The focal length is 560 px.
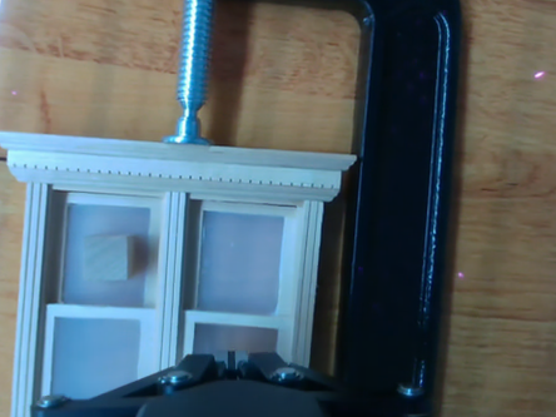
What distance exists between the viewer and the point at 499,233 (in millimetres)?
285

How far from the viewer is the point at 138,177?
0.254 m

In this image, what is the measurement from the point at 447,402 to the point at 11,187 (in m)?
0.237

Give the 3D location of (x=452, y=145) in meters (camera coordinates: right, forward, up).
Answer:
(0.082, 0.274, 0.030)

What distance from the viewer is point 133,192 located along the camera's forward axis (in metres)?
0.260

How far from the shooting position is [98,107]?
26.9cm

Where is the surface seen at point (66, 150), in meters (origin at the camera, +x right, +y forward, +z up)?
(-0.094, 0.248, 0.026)

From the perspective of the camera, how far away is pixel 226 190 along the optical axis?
0.855 ft

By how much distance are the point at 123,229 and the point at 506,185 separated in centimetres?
18.7

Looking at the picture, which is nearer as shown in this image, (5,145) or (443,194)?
(5,145)

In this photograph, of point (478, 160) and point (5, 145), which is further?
point (478, 160)

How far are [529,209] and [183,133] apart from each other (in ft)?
0.564

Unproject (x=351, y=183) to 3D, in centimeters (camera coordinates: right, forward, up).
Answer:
(3.5, 27.3, 1.2)

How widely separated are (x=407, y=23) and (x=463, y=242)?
10.8cm

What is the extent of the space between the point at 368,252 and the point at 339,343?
4.7cm

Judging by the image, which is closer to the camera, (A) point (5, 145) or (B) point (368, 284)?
(A) point (5, 145)

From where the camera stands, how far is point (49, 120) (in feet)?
0.877

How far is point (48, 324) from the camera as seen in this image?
262mm

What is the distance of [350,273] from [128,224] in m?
0.108

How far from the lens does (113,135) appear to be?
0.887 ft

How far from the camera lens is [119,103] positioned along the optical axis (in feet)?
0.885
